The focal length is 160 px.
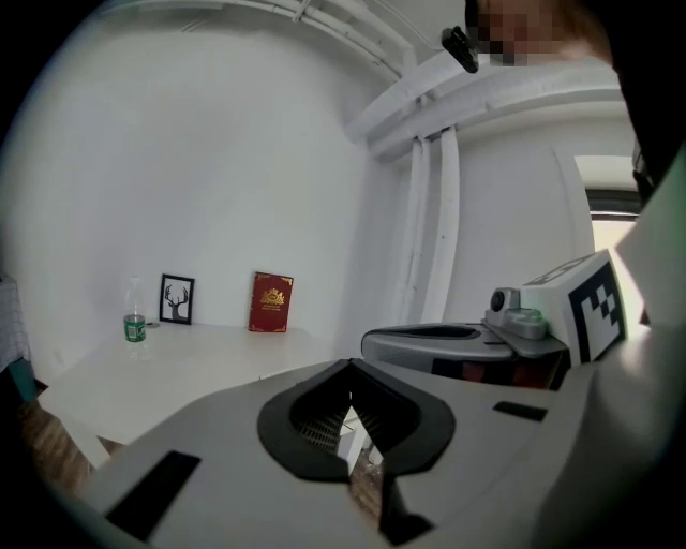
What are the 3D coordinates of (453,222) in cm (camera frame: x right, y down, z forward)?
(46.3, -22.4, 59.8)

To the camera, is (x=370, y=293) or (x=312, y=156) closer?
(x=312, y=156)

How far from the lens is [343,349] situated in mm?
974

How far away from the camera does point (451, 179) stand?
605mm

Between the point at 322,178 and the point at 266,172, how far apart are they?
29.8cm

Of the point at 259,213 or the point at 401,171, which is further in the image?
the point at 401,171

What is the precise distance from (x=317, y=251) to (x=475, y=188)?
929 mm

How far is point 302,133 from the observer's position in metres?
0.721

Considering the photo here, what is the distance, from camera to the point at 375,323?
1101 millimetres

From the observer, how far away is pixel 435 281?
0.618m

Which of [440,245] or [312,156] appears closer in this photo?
[440,245]

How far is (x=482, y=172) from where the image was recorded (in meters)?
0.631

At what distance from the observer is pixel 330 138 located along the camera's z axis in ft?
2.660

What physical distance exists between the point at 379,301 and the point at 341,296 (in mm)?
319

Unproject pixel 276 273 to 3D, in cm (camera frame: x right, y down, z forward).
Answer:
(-33.2, -0.4, 73.9)

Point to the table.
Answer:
[181,369]

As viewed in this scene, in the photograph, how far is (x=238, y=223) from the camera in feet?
2.060

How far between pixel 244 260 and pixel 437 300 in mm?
848
